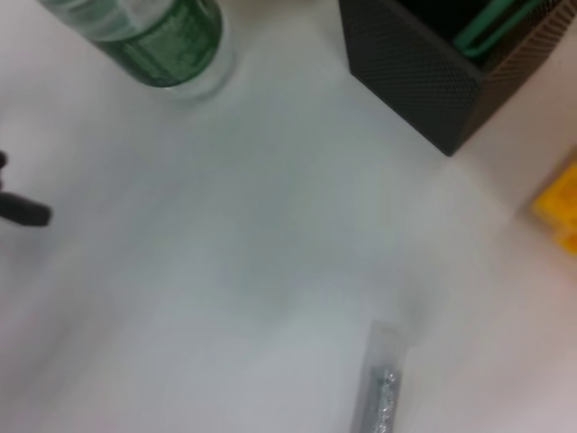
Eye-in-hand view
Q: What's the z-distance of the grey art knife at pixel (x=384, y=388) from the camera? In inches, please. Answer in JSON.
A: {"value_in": 10.1}
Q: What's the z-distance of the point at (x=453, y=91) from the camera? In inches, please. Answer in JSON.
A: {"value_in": 7.9}
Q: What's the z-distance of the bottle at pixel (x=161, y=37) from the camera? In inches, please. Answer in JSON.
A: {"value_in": 9.3}
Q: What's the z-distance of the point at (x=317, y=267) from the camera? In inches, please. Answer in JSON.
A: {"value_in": 11.0}
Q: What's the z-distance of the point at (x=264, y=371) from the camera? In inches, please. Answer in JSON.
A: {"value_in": 10.9}
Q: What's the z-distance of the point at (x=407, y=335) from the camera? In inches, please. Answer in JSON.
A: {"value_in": 10.6}
